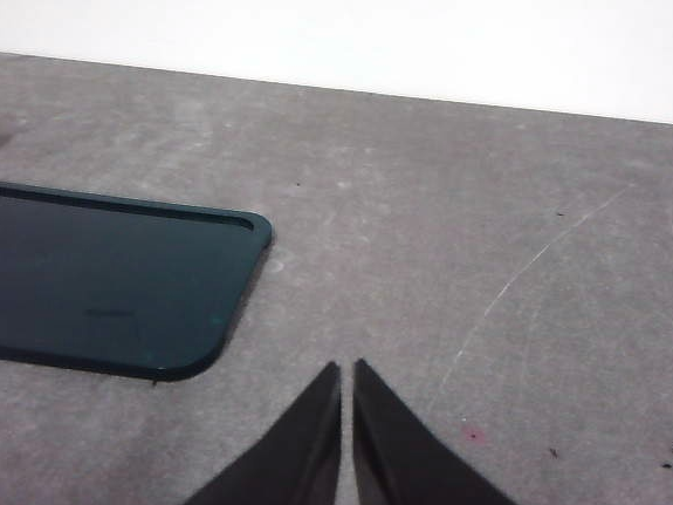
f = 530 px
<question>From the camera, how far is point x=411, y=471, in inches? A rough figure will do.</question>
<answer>Approx. 3 inches.</answer>
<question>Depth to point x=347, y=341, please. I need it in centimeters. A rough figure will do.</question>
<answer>Approx. 30 centimeters.</answer>
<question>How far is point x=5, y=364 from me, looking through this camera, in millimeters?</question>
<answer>Approx. 270 millimeters.</answer>
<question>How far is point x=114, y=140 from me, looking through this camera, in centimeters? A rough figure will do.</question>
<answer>Approx. 51 centimeters.</answer>
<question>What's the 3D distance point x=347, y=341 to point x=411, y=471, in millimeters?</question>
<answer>Approx. 224 millimeters.</answer>
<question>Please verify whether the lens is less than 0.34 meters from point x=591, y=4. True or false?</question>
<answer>False.</answer>
